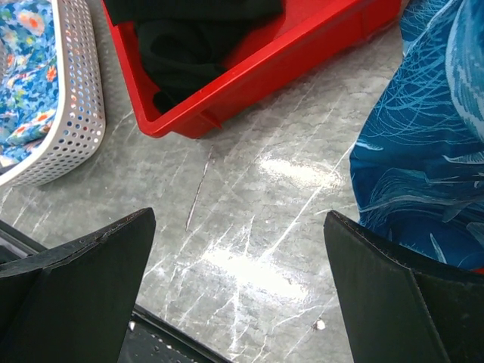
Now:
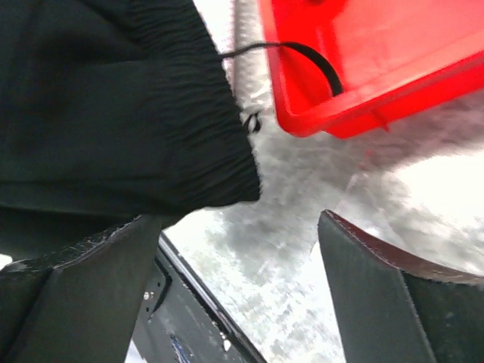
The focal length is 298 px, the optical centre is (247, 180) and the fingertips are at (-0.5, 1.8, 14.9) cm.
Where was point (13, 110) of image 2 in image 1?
out of view
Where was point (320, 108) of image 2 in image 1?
[166, 115]
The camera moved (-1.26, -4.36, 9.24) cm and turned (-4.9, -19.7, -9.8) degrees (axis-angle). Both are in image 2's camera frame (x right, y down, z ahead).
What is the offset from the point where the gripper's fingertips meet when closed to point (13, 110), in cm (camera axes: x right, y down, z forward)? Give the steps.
In image 1: out of view, so can't triangulate
Depth ≈ 13.2 cm
Right of the camera ≈ -10.5 cm
Down from the camera ≈ -3.2 cm
Offset = (right, down, depth) − fingertips = (-10.5, -3.2, 13.2) − (-0.5, 1.8, 14.9) = (-10.0, -5.0, -1.7) cm
Would the fingertips close on that exact spot? no
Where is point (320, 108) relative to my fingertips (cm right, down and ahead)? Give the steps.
In image 1: (166, 115)
Lens distortion: small
Corrected for the turn = (166, 115) rotated by (4.9, 19.7, 9.8) degrees = (284, 86)
Shift in x = 284 − 320 = -36 px
Pixels from centre = 284 − 247 = 37 px
Depth = (focal length × move right − pixels from centre × move ahead) ÷ shift = (298 × (-1.26) − 37 × 9.24) ÷ (-36) = (-375.48 − 341.88) ÷ (-36) = -717.36 ÷ (-36) = 19.9 cm
Right of the camera = (x − centre x) × depth ÷ focal length = (320 − 247) × 19.9 ÷ 298 = 4.9 cm
Down from the camera = (y − centre y) × depth ÷ focal length = (108 − 180) × 19.9 ÷ 298 = -4.8 cm
Offset = (right, down, depth) − fingertips = (4.9, -4.8, 19.9) − (-0.5, 1.8, 14.9) = (5.4, -6.6, 5.0) cm
Would the fingertips close on that exact spot? no
